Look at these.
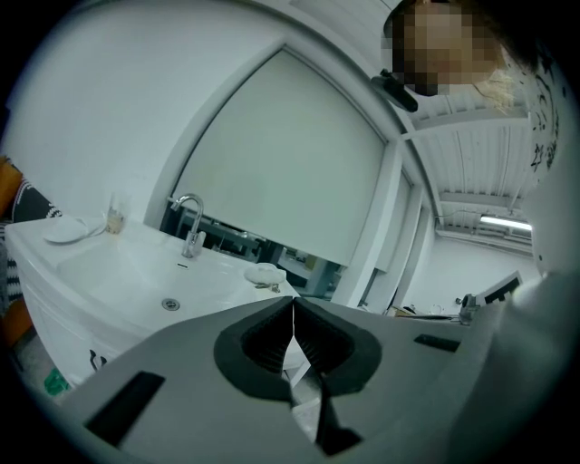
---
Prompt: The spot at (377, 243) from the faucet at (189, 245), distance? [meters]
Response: about 1.483 metres

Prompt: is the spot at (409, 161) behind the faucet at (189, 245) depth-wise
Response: yep

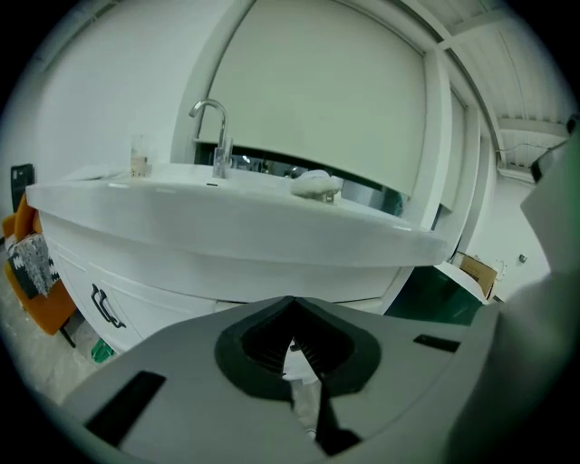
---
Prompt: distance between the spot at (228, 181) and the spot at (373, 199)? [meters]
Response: about 1.439 metres

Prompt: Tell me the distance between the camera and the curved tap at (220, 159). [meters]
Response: about 0.401 metres

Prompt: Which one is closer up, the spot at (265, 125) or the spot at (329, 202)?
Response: the spot at (329, 202)

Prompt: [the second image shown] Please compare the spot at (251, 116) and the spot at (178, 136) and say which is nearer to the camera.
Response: the spot at (178, 136)

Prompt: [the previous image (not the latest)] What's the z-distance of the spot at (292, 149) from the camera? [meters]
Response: about 0.877 metres

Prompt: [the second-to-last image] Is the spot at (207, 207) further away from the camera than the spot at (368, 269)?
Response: nope

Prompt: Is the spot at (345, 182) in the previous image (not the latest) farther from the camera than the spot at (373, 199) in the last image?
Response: nope

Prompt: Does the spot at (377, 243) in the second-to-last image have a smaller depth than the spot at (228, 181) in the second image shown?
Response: nope

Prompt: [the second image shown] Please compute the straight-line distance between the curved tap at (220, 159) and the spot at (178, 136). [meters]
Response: about 0.334 metres

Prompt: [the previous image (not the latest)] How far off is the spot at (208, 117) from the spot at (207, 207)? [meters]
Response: about 0.547 metres

